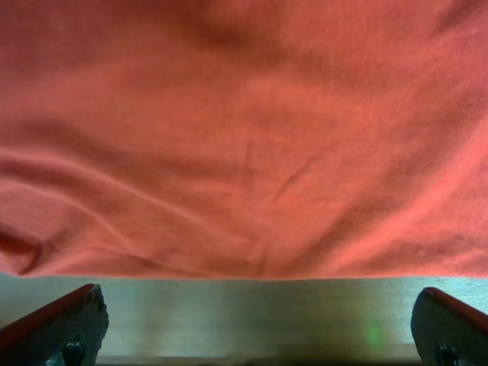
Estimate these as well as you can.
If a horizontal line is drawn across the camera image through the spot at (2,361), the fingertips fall above it.
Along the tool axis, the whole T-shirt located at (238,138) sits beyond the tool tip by 10.0 cm.
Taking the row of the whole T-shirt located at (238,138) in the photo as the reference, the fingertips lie below it.
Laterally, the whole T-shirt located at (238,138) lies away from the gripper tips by 1.2 cm to the left.
